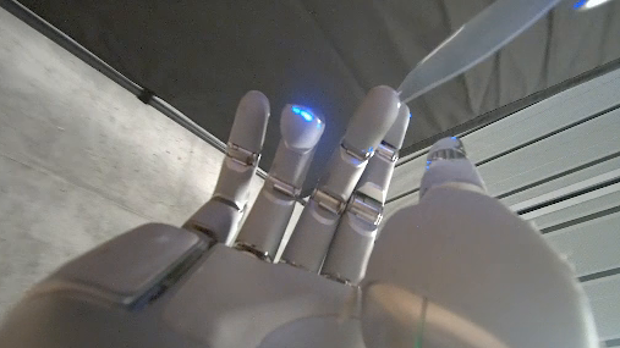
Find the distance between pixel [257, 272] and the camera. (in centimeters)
Roughly 7.3 cm from the viewpoint.
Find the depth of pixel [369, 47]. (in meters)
Depth: 0.549 m.
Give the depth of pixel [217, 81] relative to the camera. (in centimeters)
That's 60.2 cm.
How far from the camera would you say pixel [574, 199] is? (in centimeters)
It's 110.5 cm away.
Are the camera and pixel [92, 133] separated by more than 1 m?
No.
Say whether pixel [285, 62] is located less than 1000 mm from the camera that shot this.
Yes.
